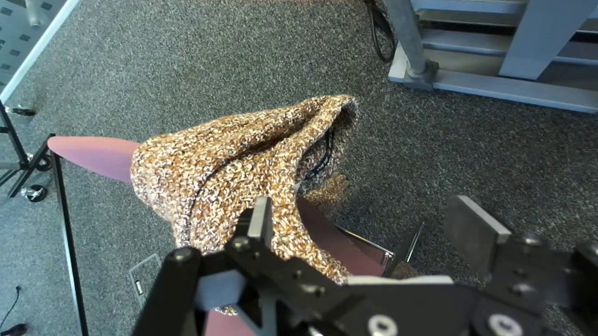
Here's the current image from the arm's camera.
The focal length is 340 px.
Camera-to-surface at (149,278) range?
approximately 4.9 ft
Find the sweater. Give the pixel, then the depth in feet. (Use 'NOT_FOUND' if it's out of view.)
(233,177), 1.0 ft
